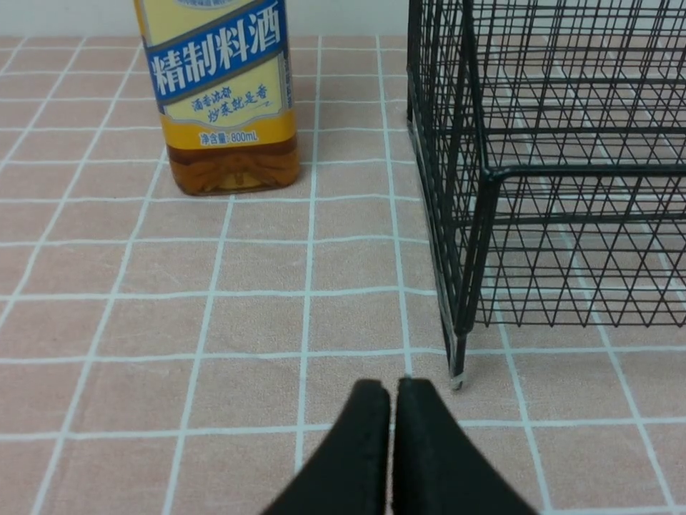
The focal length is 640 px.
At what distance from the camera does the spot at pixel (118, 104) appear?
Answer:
It's about 490 mm away.
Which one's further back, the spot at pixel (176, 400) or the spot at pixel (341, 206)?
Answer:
Farther: the spot at pixel (341, 206)
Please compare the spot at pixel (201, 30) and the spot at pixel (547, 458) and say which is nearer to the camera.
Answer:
The spot at pixel (547, 458) is closest.
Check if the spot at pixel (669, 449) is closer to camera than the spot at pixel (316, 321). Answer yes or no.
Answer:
Yes
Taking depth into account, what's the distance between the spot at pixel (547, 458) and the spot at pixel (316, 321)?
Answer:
Just about 126 mm.
